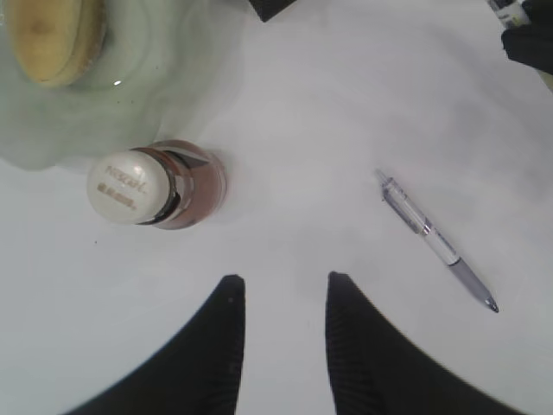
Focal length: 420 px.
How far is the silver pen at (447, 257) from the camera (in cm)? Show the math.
Real span ≈ 14.7 cm
Endpoints: (376, 175), (494, 311)
Apparent span = √((494 - 376)² + (311 - 175)²) = 180 px
Distance from the camera = focal length · real span / apparent span = 420 · 14.7 / 180 = 34.3 cm
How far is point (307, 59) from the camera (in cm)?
34.2
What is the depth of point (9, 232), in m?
0.343
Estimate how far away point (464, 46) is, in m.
0.343
